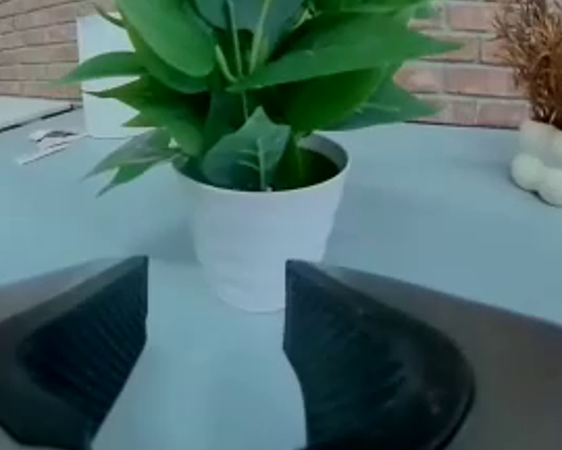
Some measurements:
What is the range offset of the point at (417, 207) behind the point at (279, 165) in mm? Reply in plain English.
From the viewpoint, the point at (417, 207) is farther than the point at (279, 165) by approximately 153 millimetres.
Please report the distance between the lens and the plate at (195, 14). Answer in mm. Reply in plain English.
I don't see the plate anywhere in the frame.
Check if the point at (396, 240) is closer to camera than the point at (173, 338). Answer yes or no.
No
Give the pixel coordinates of a white pot.
(261, 219)
